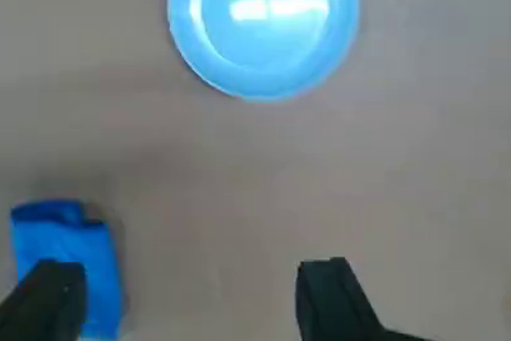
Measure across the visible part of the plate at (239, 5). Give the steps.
Actual size ≈ 20.0 cm
Opposite edges: (167, 5), (359, 5)
Size in the image = 359 − 167 = 192 px
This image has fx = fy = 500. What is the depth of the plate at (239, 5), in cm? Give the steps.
Distance = focal length × actual size / size in the image = 500 × 20.0 / 192 = 52.1 cm
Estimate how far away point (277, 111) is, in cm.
55.4
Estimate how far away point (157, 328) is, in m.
0.595
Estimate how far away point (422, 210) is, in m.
0.572
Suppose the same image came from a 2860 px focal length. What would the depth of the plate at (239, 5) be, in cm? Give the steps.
Distance = focal length × actual size / size in the image = 2860 × 20.0 / 192 = 297.9 cm
